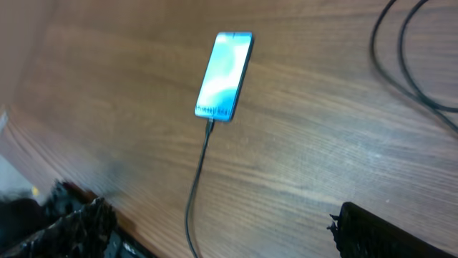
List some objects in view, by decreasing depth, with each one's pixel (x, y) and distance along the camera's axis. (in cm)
- thick black cable: [210, 125]; 39.7 cm
- smartphone: [217, 99]; 39.7 cm
- thick black cable: [401, 56]; 29.9 cm
- black charging cable: [419, 97]; 28.1 cm

